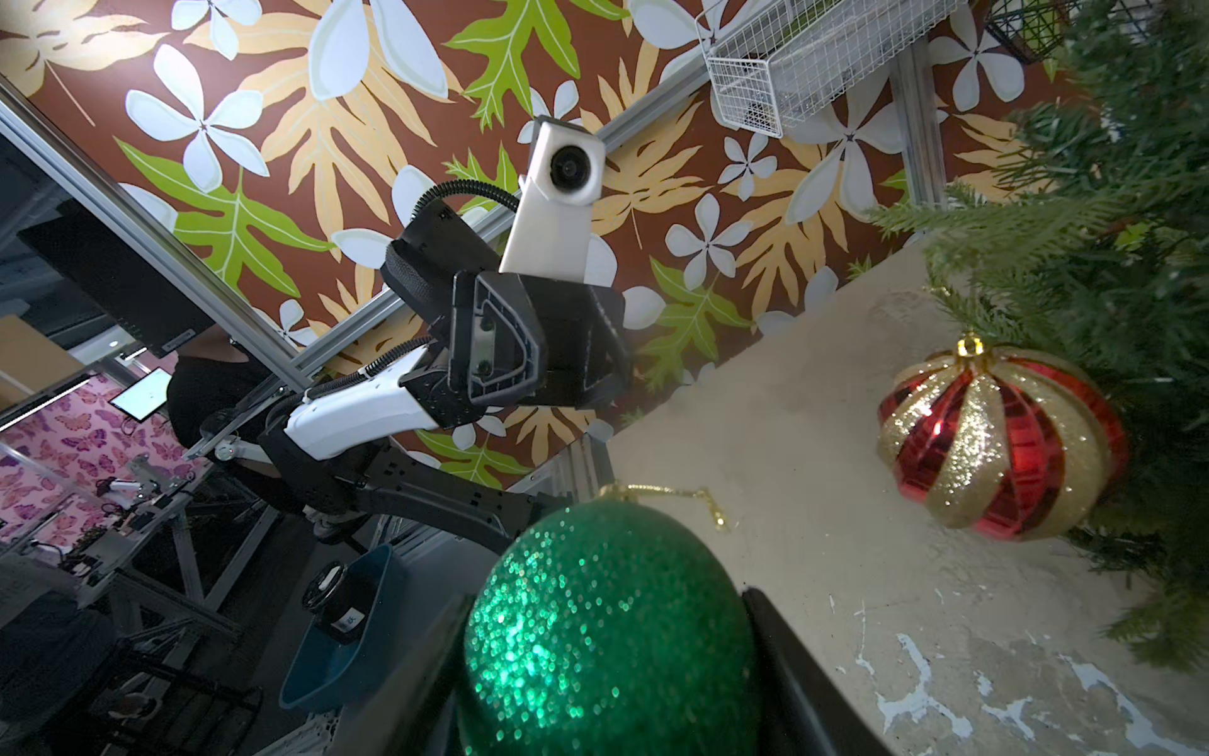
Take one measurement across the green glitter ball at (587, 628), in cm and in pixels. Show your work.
Physical size ≈ 5.1 cm
Opposite edges: (466, 628), (750, 628)
Apparent size = 750 − 466 = 284 px
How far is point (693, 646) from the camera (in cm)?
6.7
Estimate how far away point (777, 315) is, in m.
0.808
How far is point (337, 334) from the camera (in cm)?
64.5
